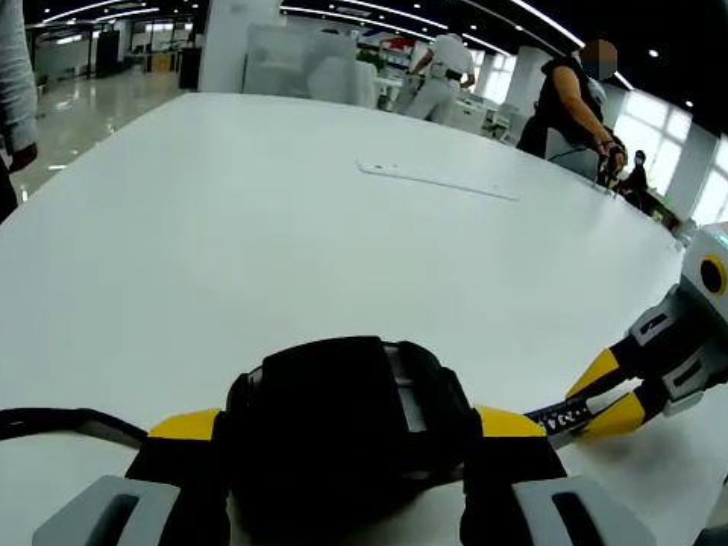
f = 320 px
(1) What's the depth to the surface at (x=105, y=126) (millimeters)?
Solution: approx. 2363 millimeters
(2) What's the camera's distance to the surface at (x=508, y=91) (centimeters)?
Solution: approx. 511.7 centimeters
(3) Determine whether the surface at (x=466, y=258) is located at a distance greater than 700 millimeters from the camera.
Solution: no
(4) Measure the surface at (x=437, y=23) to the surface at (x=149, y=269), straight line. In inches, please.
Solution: approx. 275.8 inches
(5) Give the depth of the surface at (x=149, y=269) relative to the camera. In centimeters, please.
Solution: approx. 20.3 centimeters
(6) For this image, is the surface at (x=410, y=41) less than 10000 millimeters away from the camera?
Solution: yes
